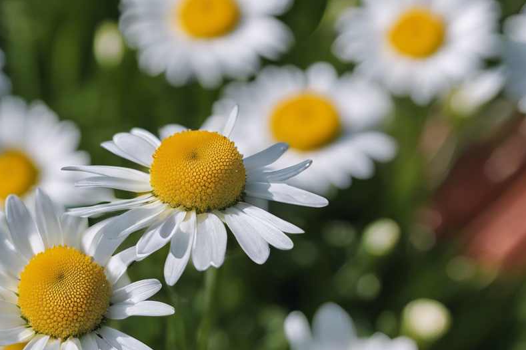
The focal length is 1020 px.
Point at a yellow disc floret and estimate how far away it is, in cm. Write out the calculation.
Location: (64, 293)
Endpoints: (26, 265), (101, 321)
Apparent size = √((101 − 26)² + (321 − 265)²) = 94 px
Physical size ≈ 1.7 cm
Distance = focal length × physical size / apparent size = 1020 × 1.7 / 94 = 18.4 cm
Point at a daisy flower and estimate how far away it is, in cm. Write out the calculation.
Location: (197, 195)
Endpoints: (76, 184), (324, 205)
Apparent size = √((324 − 76)² + (205 − 184)²) = 249 px
Physical size ≈ 4.5 cm
Distance = focal length × physical size / apparent size = 1020 × 4.5 / 249 = 18.4 cm
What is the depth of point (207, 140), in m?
0.185
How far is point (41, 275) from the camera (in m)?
0.182
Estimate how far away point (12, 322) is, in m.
0.185
